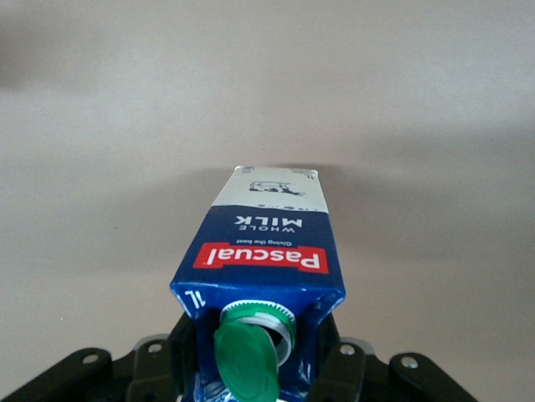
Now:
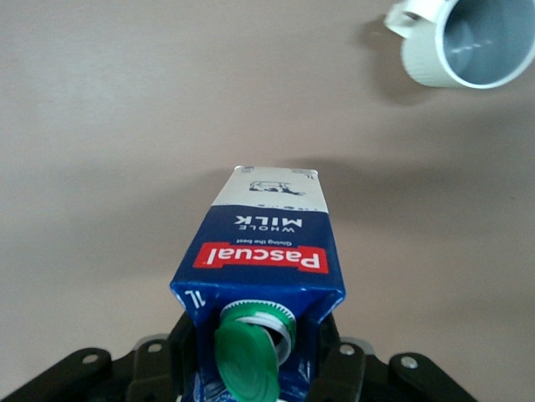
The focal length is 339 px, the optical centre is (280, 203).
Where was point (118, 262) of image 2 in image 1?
hidden
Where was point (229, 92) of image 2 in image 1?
[457, 196]
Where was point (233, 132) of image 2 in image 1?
[452, 231]
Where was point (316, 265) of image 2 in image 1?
moved
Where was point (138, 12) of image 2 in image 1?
[391, 119]
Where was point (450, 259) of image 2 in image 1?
out of view
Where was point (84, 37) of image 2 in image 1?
[335, 135]
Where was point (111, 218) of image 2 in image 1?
hidden
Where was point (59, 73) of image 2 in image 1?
[302, 164]
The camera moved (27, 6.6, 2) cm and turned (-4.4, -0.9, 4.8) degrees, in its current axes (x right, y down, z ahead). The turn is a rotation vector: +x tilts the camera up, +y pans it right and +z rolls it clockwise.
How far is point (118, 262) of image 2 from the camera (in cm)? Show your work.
In image 1: hidden, so can't triangulate
Estimated depth ~ 44.0 cm
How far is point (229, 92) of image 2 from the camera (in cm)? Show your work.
In image 1: (457, 196)
Lens distortion: small
Corrected for the turn = (457, 196) rotated by (4.4, 0.9, -4.8) degrees = (463, 154)
Parallax in x = 463 - 229 = 234 px
Pixels from centre = 463 - 280 = 183 px
Depth = (focal length * move right - pixels from centre * move ahead) / parallax = (339 * 27 - 183 * 2) / 234 = (9153 - 366) / 234 = 8787 / 234 = 37.6 cm
